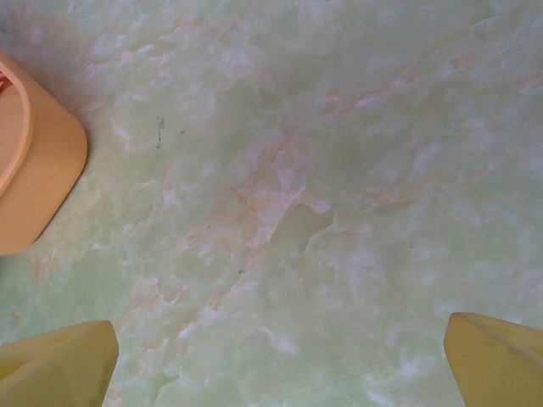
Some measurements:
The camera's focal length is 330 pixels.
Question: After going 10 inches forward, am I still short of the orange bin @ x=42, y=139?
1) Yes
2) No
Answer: 2

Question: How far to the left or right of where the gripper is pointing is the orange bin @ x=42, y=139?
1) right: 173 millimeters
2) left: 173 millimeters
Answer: 2

